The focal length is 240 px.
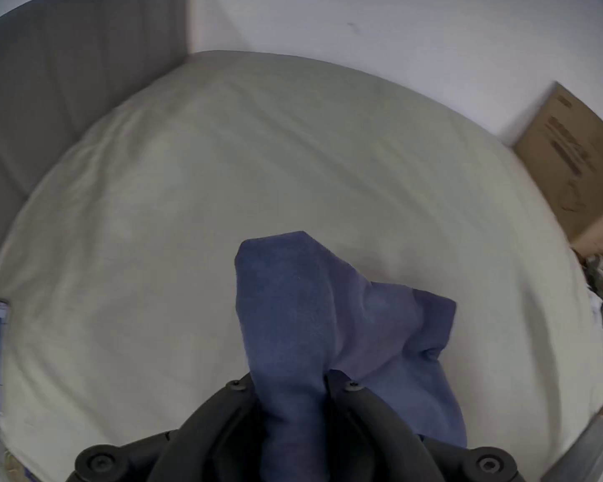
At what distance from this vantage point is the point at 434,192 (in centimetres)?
37.0

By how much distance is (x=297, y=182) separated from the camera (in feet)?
1.022

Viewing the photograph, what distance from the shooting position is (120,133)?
0.334 m

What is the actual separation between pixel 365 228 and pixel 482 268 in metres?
0.212

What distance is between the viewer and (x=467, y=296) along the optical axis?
263mm

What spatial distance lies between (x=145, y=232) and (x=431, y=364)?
1.098 feet

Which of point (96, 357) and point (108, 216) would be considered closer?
point (96, 357)

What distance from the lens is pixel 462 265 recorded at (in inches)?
11.47

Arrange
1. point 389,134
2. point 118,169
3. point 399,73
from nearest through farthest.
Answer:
point 118,169 < point 389,134 < point 399,73

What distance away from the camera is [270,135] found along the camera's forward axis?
366 mm

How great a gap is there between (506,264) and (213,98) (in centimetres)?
65.7

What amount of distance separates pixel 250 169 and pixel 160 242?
0.502 ft

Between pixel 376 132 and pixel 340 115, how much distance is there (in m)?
0.084

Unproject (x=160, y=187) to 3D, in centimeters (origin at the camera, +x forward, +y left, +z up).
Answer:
(27.0, 18.2, 7.4)

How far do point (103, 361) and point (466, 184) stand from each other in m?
0.658

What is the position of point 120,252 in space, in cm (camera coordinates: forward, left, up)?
(21.3, 20.1, -0.6)

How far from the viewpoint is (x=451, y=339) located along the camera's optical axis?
0.740 feet

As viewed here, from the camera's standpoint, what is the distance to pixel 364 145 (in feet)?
1.321

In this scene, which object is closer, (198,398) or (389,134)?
(198,398)

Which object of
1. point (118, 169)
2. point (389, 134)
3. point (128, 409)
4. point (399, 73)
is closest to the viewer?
point (128, 409)

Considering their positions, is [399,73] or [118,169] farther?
[399,73]

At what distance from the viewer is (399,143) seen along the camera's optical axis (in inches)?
17.41

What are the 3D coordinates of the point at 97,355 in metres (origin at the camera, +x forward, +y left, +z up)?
(0.151, 0.198, -0.102)
